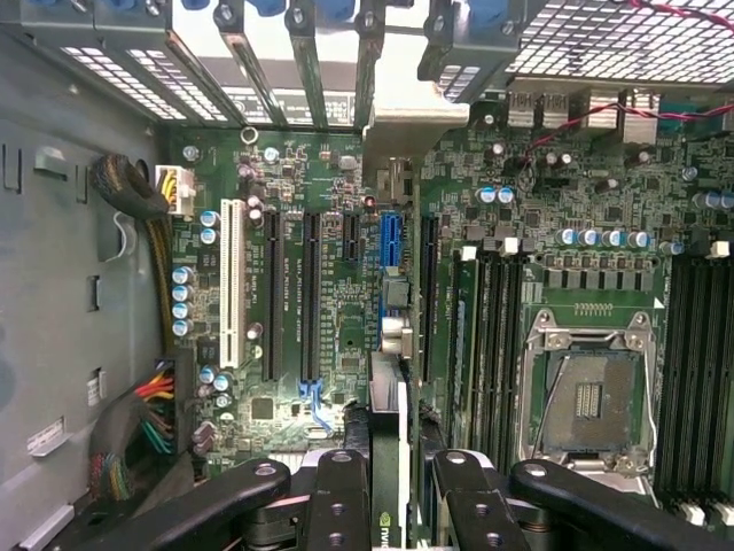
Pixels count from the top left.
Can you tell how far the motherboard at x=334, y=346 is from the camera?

24.6 cm

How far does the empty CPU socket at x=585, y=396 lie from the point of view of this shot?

25.3 cm

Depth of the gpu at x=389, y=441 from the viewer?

12.9 cm

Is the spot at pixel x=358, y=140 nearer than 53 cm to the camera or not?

yes

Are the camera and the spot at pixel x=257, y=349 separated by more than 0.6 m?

no

